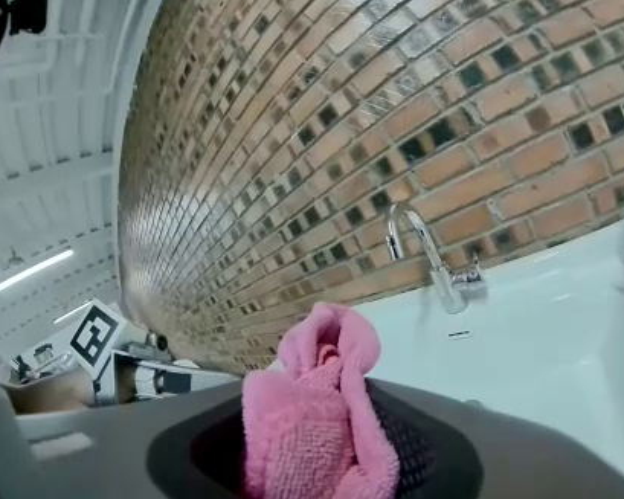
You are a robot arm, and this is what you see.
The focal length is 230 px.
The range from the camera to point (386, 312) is 568mm.
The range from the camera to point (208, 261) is 1116mm.
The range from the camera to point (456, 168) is 396mm.
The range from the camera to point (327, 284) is 701mm.
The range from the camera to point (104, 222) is 2665mm.
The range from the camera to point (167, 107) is 898mm.
